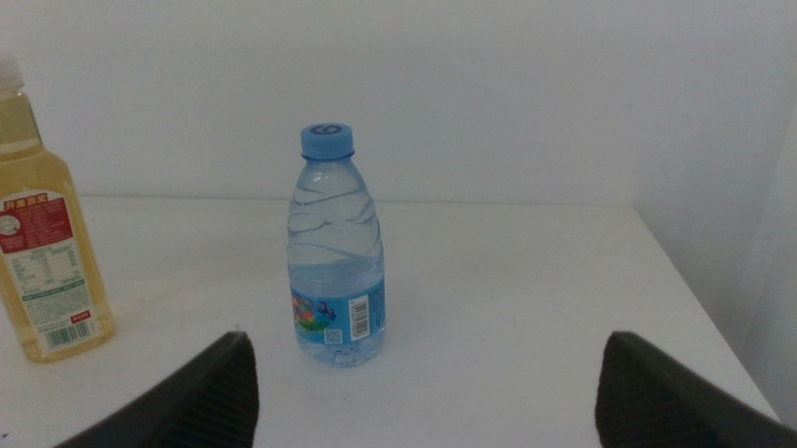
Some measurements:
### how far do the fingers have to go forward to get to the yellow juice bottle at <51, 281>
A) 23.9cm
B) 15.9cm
A

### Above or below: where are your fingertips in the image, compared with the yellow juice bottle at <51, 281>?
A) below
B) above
A

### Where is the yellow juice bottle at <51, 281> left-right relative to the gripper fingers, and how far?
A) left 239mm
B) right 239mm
A

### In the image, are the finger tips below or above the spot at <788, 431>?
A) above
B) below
A

